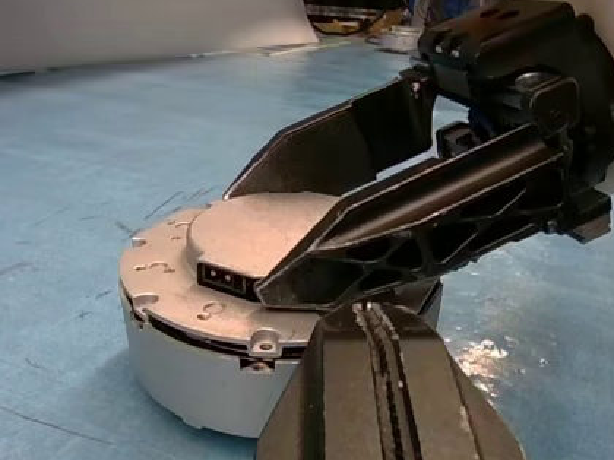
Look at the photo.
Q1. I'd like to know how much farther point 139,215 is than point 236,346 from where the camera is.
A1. 16 centimeters

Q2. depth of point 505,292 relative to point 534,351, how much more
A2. 4 centimeters

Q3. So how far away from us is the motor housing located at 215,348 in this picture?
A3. 13 centimeters

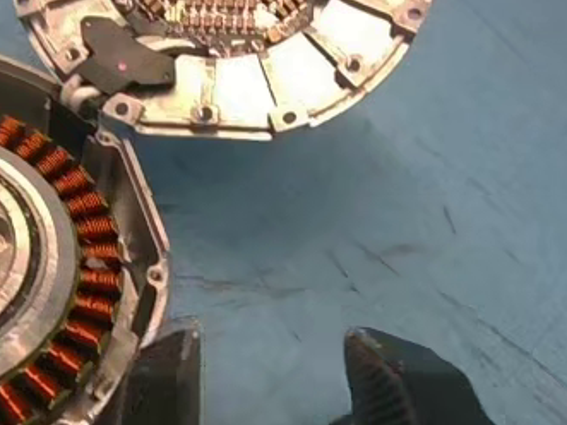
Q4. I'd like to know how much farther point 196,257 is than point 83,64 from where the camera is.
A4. 3 centimeters

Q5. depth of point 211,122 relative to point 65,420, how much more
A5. 4 centimeters

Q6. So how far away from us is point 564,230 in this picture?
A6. 23 centimeters

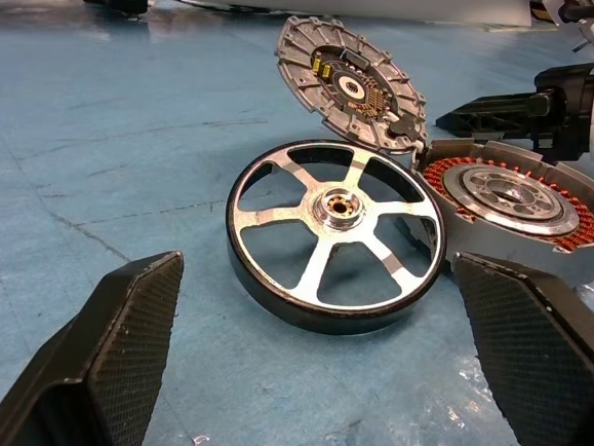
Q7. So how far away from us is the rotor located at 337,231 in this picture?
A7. 15 centimeters

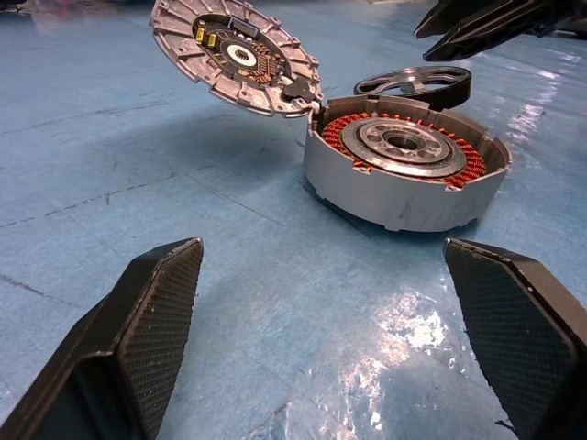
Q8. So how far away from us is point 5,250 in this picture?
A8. 13 centimeters

